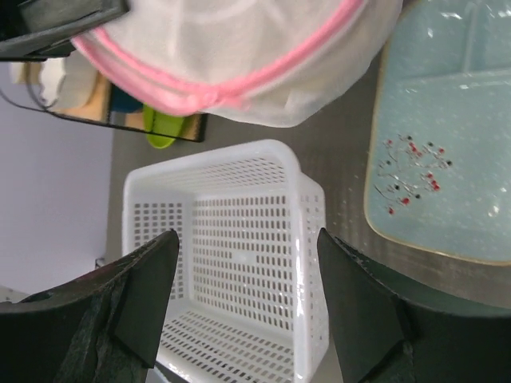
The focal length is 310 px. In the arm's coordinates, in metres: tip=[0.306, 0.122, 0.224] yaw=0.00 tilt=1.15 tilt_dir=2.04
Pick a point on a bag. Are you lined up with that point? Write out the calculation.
Bag: at (239, 48)
Where the gripper would land, going straight down: (396, 228)
Error right in the picture ≈ -0.014 m
Error up in the picture ≈ 0.102 m
Picture right, in the arm's axes = (cos(yaw), sin(yaw)) = (cos(0.00), sin(0.00)) = (1.000, 0.000)
Picture up, in the arm's axes = (-sin(yaw), cos(yaw)) = (0.000, 1.000)
Move = error right · picture right + error up · picture up = -0.014 · (1.000, 0.000) + 0.102 · (0.000, 1.000) = (-0.014, 0.102) m
Goal = tip + move = (0.306, 0.122) + (-0.014, 0.102) = (0.292, 0.224) m
Length of the move = √((-0.014)² + 0.102²) = 0.103 m
Lined up (within 0.02 m)? 0.103 ≥ 0.02, so no
